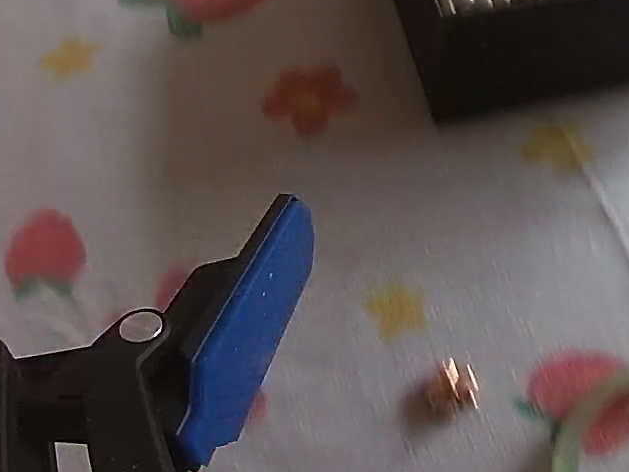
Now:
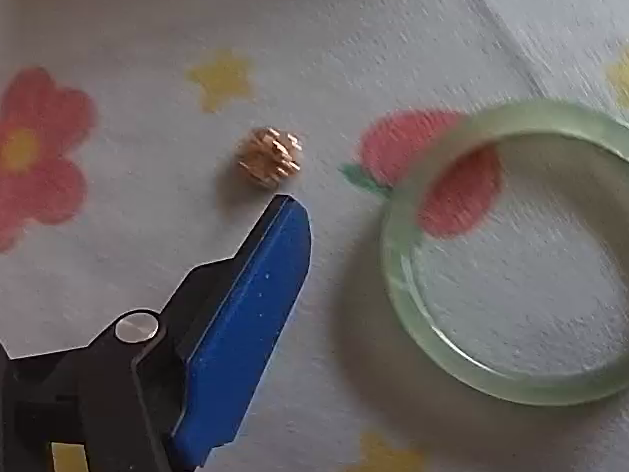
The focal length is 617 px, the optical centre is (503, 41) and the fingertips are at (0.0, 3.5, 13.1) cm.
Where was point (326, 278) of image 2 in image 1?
out of view
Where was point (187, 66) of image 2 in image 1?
[361, 293]
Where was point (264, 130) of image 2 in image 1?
[445, 365]
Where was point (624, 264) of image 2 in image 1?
out of view
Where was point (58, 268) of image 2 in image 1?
[239, 468]
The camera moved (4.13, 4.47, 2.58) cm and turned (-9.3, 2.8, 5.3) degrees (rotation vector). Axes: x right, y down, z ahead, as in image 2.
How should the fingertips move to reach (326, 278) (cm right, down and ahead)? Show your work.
In image 1: out of view, so can't triangulate
Depth by eye ≈ 12.4 cm
Right of the camera ≈ -3.9 cm
Down from the camera ≈ 5.2 cm
Offset = (right, down, depth) − fingertips = (-3.9, 5.2, 12.4) − (0.0, 3.5, 13.1) = (-3.9, 1.7, -0.7) cm
Between the fingers? maybe
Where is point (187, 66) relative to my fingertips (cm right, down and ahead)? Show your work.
In image 1: (361, 293)
Lens distortion: too large to triangulate
Depth by eye ≈ 15.3 cm
Right of the camera ≈ -8.6 cm
Down from the camera ≈ 0.7 cm
Offset = (right, down, depth) − fingertips = (-8.6, 0.7, 15.3) − (0.0, 3.5, 13.1) = (-8.6, -2.8, 2.2) cm
Between the fingers? no
